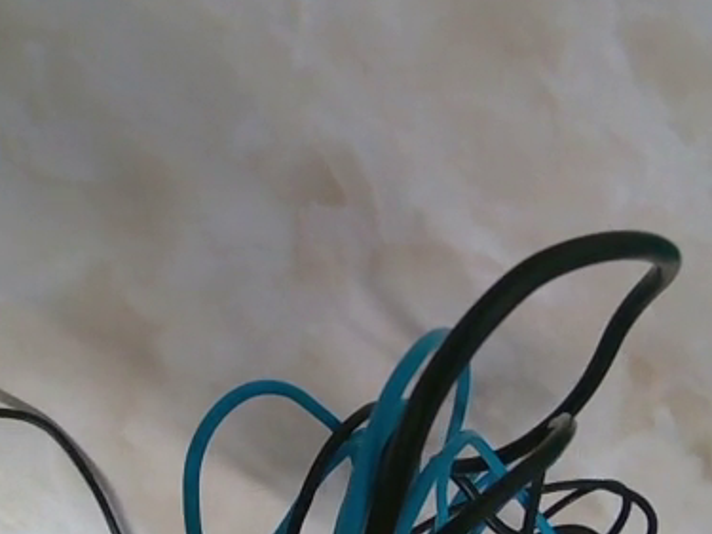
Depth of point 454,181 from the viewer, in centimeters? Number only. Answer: 17.0
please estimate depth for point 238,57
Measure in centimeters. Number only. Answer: 15.3
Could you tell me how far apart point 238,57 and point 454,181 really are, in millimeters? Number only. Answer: 53
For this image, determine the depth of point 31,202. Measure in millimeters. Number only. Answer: 143
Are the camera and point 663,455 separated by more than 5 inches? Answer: yep
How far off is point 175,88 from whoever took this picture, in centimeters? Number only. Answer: 15.0
